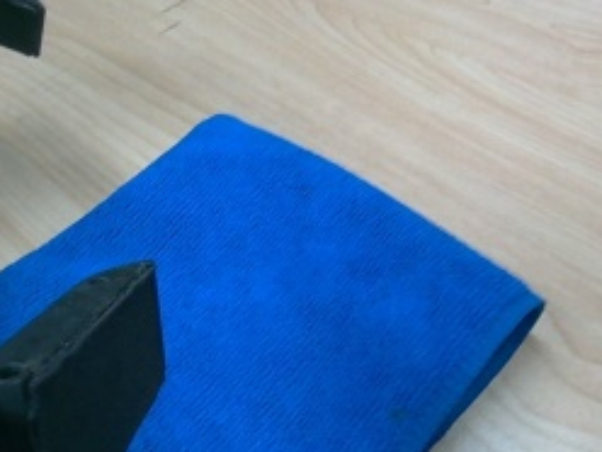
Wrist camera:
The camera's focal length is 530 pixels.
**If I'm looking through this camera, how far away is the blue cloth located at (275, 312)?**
17.0 centimeters

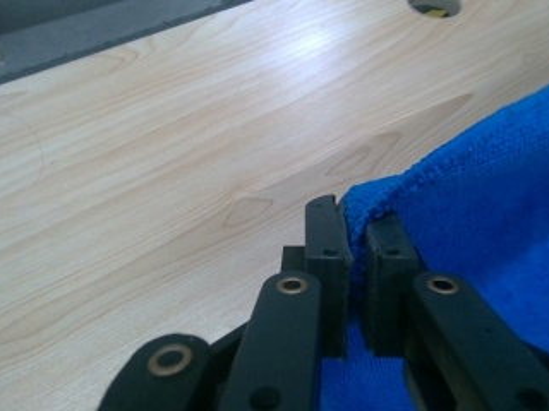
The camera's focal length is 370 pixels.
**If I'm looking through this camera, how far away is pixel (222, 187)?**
22.8 centimeters

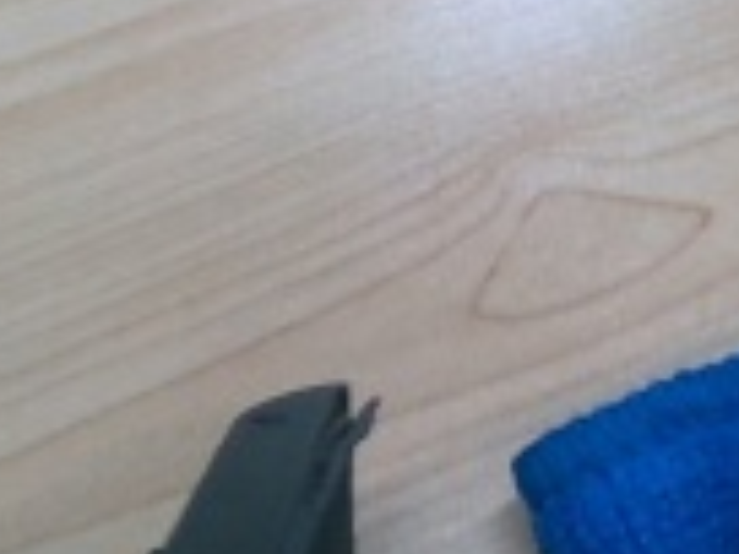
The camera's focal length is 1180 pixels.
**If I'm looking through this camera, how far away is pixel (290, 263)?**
13.2 centimeters

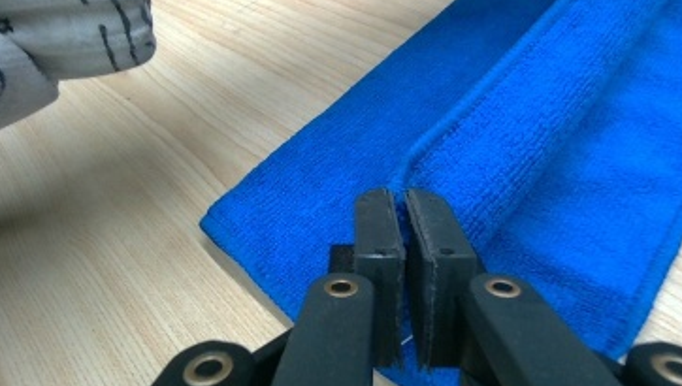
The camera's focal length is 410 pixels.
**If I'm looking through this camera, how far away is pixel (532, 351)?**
5.3 centimeters

